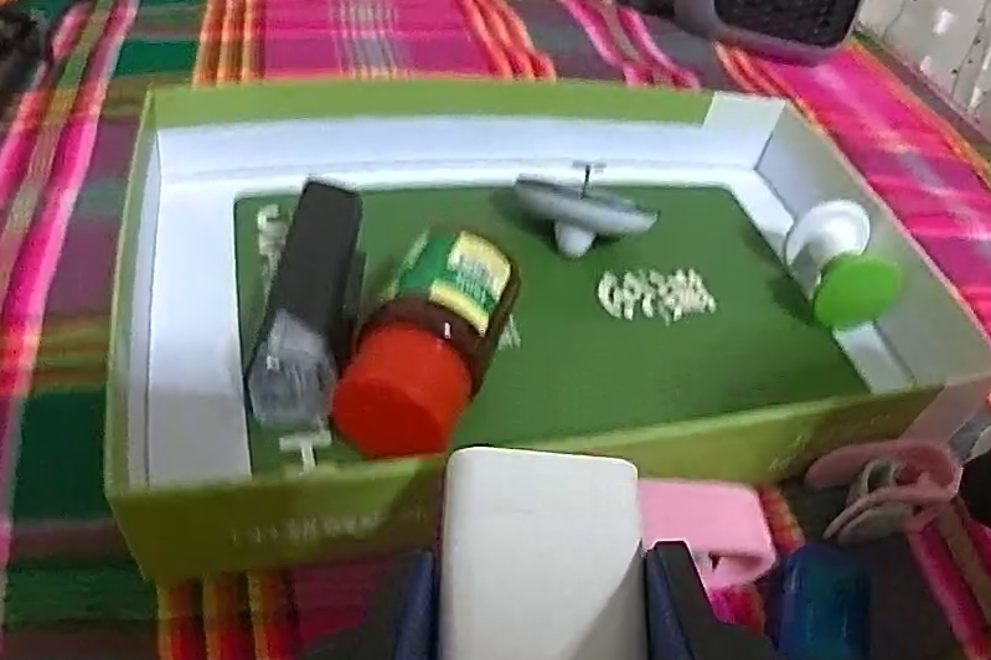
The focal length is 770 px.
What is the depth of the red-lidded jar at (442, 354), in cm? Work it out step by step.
Actual span ≈ 2.9 cm
Opposite edges: (368, 317), (484, 375)
Apparent span = √((484 − 368)² + (375 − 317)²) = 130 px
Distance from the camera = focal length × actual span / apparent span = 770 × 2.9 / 130 = 17.2 cm
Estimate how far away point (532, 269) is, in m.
0.23
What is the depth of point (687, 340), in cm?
22.6
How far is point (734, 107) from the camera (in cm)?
27.8
